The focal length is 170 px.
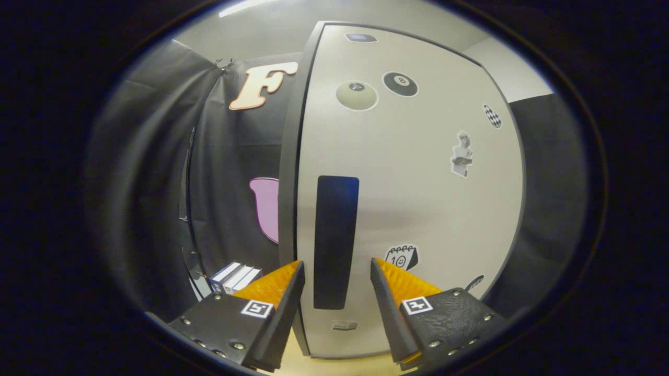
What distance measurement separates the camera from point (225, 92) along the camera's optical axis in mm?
534

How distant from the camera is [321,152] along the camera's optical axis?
0.143m

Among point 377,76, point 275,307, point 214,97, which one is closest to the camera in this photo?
point 275,307

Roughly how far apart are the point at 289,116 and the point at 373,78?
10.4cm

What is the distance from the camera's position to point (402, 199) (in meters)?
0.152

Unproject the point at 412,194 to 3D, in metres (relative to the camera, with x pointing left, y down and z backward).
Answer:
(-0.070, 0.000, -0.152)

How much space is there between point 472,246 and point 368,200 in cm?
16.5

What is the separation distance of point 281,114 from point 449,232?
2.198 ft

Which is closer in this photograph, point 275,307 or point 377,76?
point 275,307

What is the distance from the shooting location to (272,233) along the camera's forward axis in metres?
0.572

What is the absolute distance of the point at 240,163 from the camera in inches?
22.21

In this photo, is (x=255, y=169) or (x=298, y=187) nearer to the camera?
(x=298, y=187)

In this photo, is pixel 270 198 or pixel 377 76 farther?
pixel 270 198

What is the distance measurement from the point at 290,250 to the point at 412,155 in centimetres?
15.3

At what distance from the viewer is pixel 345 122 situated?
14.3 centimetres

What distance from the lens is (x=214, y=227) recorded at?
55.6cm

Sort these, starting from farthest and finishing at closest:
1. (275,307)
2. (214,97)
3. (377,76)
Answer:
(214,97) → (377,76) → (275,307)

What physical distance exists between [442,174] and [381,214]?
0.082 metres

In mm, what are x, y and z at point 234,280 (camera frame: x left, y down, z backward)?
(293, 276, -358)

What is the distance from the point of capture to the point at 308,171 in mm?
143

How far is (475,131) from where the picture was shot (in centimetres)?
14.7

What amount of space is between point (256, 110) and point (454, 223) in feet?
2.459

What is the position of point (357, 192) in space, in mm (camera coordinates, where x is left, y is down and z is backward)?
(-16, -2, -147)
